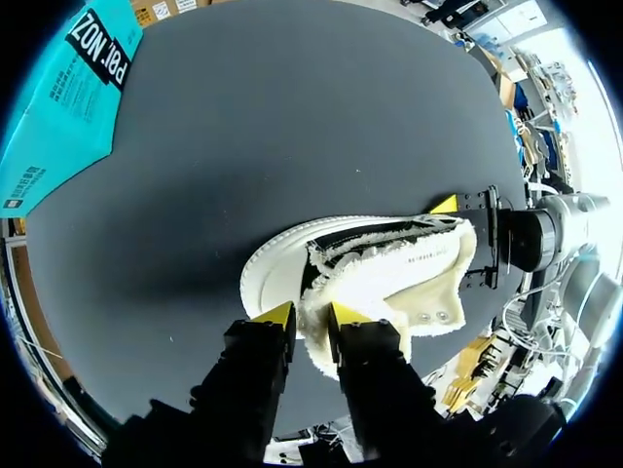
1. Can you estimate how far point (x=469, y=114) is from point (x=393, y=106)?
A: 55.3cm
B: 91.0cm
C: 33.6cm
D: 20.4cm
D
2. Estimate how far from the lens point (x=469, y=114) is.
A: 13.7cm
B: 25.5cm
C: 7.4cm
B
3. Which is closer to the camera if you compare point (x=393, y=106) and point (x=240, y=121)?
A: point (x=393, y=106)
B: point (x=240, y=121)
B
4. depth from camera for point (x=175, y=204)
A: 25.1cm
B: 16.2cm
B
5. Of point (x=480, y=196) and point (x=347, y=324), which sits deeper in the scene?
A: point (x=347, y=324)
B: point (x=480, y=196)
B
